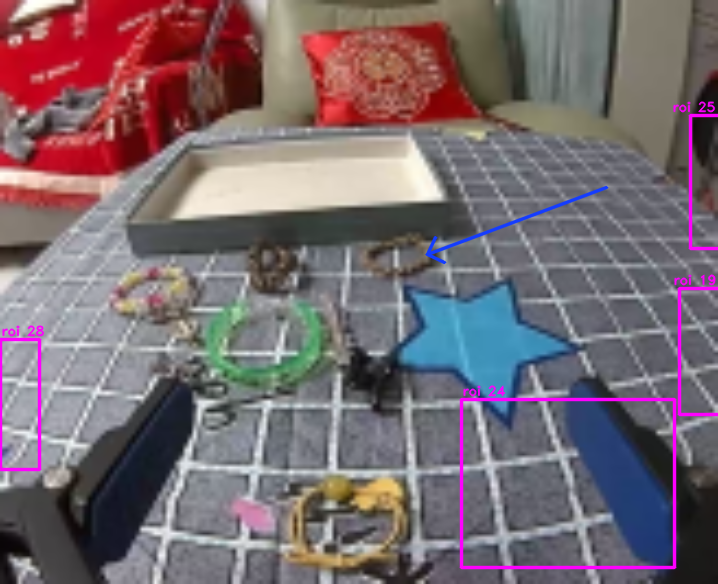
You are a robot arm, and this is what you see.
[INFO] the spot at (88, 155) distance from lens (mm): 1036
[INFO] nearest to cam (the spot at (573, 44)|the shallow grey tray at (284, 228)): shallow grey tray at (284, 228)
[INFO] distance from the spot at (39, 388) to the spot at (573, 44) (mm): 1323
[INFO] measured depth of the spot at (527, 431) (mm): 220
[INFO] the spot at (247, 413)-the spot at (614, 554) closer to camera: spot at (614, 554)
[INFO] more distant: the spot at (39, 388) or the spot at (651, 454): spot at (39, 388)
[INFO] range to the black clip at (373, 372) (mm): 244
